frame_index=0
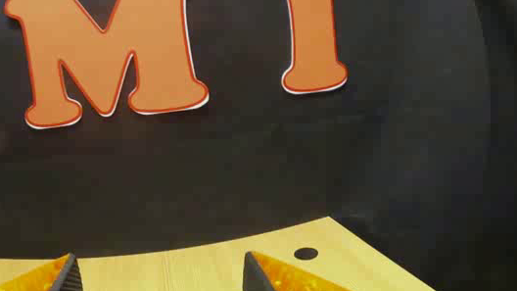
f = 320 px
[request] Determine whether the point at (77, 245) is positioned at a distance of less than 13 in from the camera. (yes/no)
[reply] no
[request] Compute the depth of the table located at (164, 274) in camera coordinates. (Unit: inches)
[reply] ~23.1 in
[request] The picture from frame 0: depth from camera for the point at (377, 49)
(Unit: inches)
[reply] ~27.4 in
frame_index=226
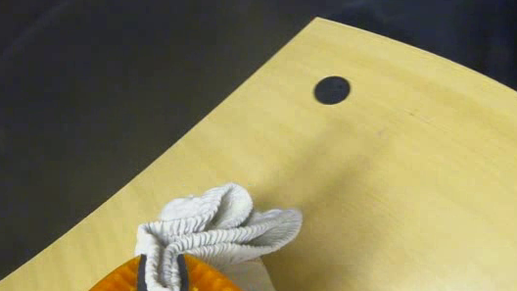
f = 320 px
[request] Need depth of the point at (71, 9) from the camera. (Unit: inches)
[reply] ~11.1 in
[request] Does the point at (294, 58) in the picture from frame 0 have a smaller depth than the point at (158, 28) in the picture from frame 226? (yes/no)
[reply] no
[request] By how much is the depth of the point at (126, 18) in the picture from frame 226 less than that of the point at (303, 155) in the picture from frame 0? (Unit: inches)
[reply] 14.4 in
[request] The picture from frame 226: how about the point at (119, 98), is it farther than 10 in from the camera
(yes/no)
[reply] yes
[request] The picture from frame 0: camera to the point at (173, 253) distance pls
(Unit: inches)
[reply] ~26.4 in
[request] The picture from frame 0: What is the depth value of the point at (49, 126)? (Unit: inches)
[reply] ~18.4 in
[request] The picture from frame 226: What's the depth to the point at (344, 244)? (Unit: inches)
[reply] ~13.2 in
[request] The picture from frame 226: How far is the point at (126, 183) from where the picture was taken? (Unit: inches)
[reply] ~20.5 in
